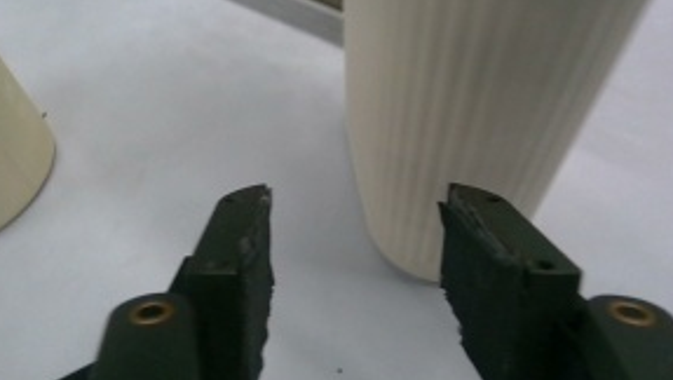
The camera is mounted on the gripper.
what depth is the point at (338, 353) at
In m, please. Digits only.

0.163

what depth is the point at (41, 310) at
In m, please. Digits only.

0.174

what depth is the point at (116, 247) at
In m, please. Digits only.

0.188

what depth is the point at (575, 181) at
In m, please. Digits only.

0.198

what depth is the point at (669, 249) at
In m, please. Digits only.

0.180

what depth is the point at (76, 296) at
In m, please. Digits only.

0.177

